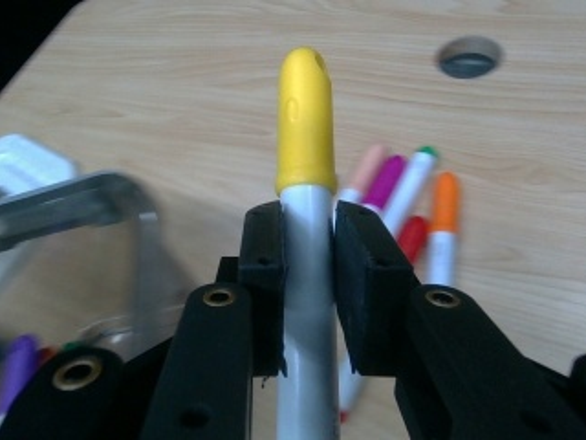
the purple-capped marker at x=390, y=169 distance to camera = 275 mm
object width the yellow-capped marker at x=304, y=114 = 16 mm
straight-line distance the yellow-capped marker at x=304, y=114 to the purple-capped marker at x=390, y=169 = 176 mm
